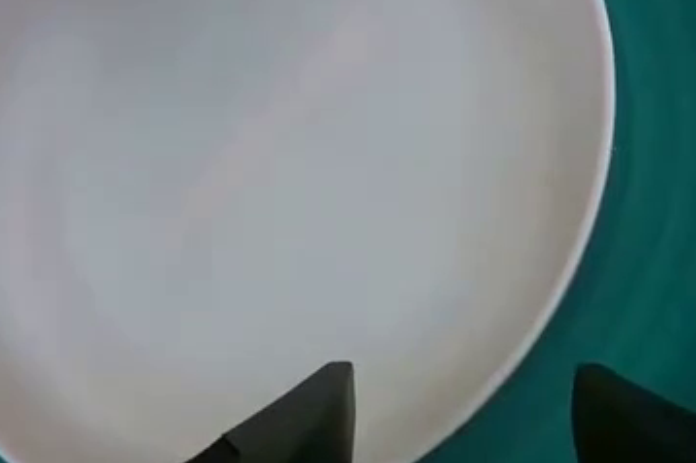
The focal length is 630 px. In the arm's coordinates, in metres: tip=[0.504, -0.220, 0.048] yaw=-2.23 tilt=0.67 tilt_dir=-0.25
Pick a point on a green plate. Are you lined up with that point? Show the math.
Green plate: at (667, 320)
Going straight down, the gripper lands at: (501, 416)
Error right in the image: about 0.038 m
Error up in the image: about 0.021 m
Image right, in the arm's axes = (cos(yaw), sin(yaw)) = (cos(-2.23), sin(-2.23)) = (-0.612, -0.790)
Image up, in the arm's axes = (-sin(yaw), cos(yaw)) = (0.790, -0.612)
Move = error right * image right + error up * image up = 0.038 * (-0.612, -0.790) + 0.021 * (0.790, -0.612) = (-0.007, -0.043) m
Target = tip + move = (0.504, -0.220) + (-0.007, -0.043) = (0.497, -0.263) m
Length of the move = sqrt((-0.007)^2 + (-0.043)^2) = 0.044 m
Lined up (within 0.02 m)? 0.044 >= 0.02, so no
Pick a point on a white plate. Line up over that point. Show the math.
White plate: at (267, 141)
Going straight down, the gripper lands at: (501, 416)
Error right in the image: about -0.065 m
Error up in the image: about 0.080 m
Image right, in the arm's axes = (cos(yaw), sin(yaw)) = (cos(-2.23), sin(-2.23)) = (-0.612, -0.790)
Image up, in the arm's axes = (-sin(yaw), cos(yaw)) = (0.790, -0.612)
Move = error right * image right + error up * image up = -0.065 * (-0.612, -0.790) + 0.080 * (0.790, -0.612) = (0.103, 0.002) m
Target = tip + move = (0.504, -0.220) + (0.103, 0.002) = (0.607, -0.218) m
Length of the move = sqrt(0.103^2 + 0.002^2) = 0.103 m
Lined up before the move (within 0.02 m)? 0.103 >= 0.02, so no
